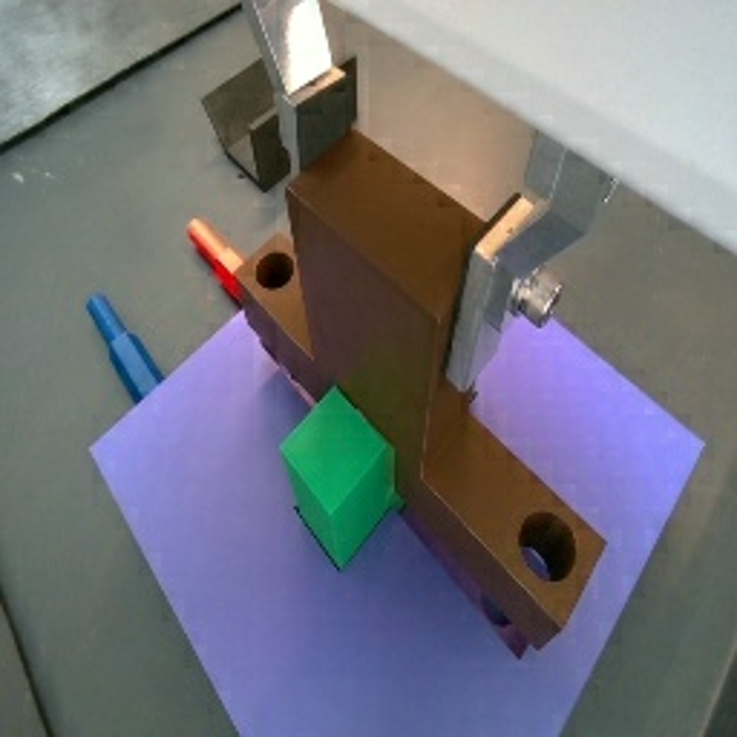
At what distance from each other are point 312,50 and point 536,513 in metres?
0.148

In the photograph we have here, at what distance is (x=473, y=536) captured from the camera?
17.0 centimetres

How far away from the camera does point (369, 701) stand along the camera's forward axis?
0.186 meters

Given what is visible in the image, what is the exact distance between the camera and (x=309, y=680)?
190 mm

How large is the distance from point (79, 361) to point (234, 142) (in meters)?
0.206

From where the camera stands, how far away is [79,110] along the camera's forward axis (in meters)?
0.478

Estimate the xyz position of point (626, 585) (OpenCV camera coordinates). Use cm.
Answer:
(12.1, 7.3, 20.3)

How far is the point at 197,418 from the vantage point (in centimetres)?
24.6

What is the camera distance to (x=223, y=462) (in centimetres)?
23.5

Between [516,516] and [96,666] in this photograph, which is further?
[96,666]

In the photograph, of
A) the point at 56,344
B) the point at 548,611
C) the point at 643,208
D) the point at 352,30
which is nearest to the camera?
the point at 548,611

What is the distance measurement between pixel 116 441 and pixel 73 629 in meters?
0.088

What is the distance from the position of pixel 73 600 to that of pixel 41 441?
0.094m

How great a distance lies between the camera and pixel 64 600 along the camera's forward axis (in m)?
0.261

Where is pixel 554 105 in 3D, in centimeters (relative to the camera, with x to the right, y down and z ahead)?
(2.8, -2.9, 6.5)

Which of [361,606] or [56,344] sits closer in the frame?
[361,606]

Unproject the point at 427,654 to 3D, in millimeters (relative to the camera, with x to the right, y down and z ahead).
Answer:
(29, 92, 193)

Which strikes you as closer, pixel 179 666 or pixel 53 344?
pixel 179 666

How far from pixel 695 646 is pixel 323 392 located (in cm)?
22.2

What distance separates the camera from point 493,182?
1.318ft

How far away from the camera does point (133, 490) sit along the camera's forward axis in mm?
229

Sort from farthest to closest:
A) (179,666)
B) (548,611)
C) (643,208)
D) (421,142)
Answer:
(421,142) → (643,208) → (179,666) → (548,611)
